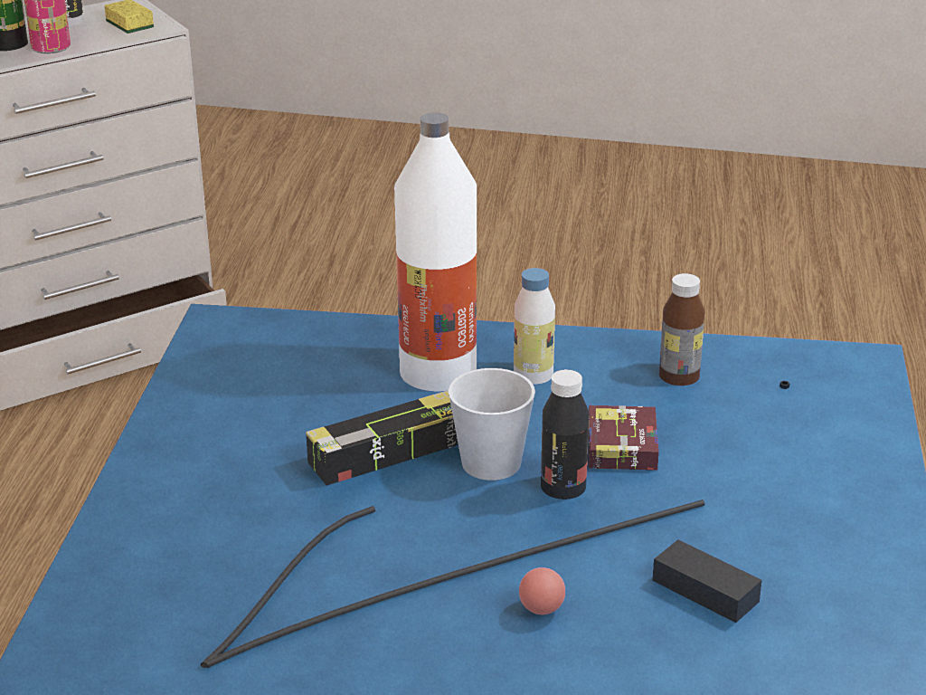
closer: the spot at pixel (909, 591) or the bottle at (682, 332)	The spot at pixel (909, 591).
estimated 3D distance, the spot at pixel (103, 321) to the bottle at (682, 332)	2.02 m.
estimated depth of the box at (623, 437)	1.76 m.
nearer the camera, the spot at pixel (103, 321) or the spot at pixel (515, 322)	The spot at pixel (515, 322).
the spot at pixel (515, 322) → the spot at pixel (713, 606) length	0.45 m.
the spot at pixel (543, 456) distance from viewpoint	1.69 m.
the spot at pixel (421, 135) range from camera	1.76 m.
